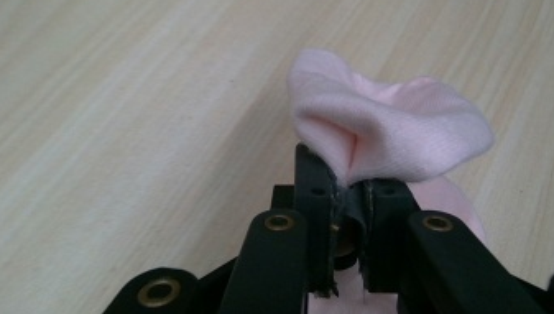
Query: Q: distance between point column 53, row 137 and the pink sock at pixel column 388, row 127? (Unit: cm) Number only.
Result: 13.9
Query: Q: distance between point column 181, row 232 and point column 152, row 267? (Unit: cm) Number only.
Result: 1.6
Query: Q: distance between point column 512, row 83 and point column 416, row 168? (Unit: cm) Number only.
Result: 13.1
Query: Q: distance between point column 530, row 18 and point column 161, row 17? (Unit: cm) Number only.
Result: 20.4
Query: What distance is the pink sock at pixel column 388, row 127 from the camera at? (Unit: cm) Number only.
Result: 8.9
Query: Estimate the camera's range to point column 181, row 232. (Unit: cm) Number only.
Result: 14.5
Query: camera to point column 530, row 18 distance pls
(Unit: cm) Number only.
Result: 19.4
Query: How much distance separates the camera from point column 512, row 83? (Unit: cm) Number only.
Result: 17.7
